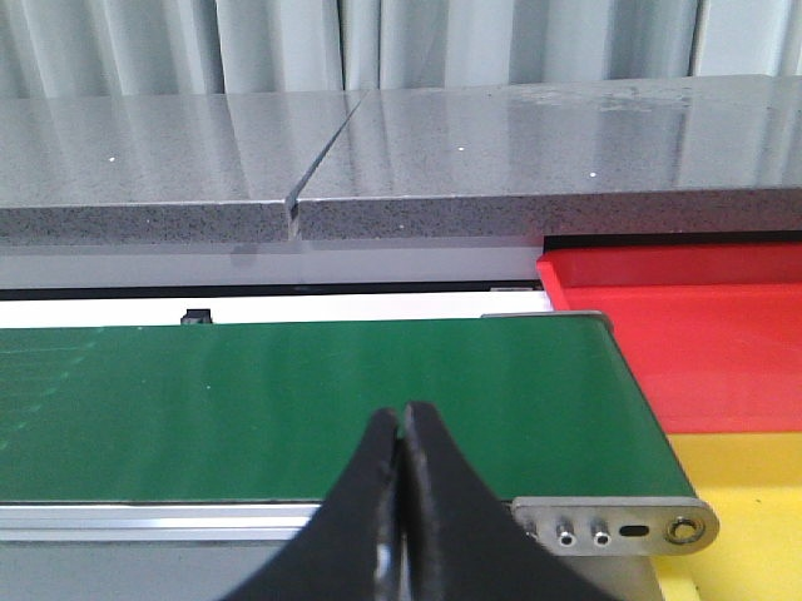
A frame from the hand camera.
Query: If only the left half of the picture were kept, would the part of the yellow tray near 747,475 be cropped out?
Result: Yes
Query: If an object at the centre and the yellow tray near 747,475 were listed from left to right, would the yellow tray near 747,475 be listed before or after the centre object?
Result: After
